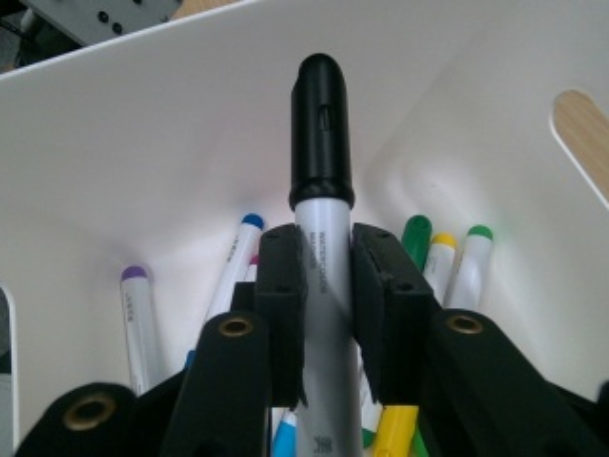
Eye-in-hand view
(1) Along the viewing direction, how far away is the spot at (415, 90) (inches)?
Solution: About 8.7 inches.
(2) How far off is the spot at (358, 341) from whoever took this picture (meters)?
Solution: About 0.095 meters.
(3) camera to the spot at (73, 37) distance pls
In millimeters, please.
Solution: About 190 millimeters.
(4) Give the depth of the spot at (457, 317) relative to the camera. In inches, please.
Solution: About 3.0 inches.
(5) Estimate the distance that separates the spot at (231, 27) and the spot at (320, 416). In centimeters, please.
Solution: About 13.4 centimeters.
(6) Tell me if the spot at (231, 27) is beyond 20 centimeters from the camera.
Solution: No.
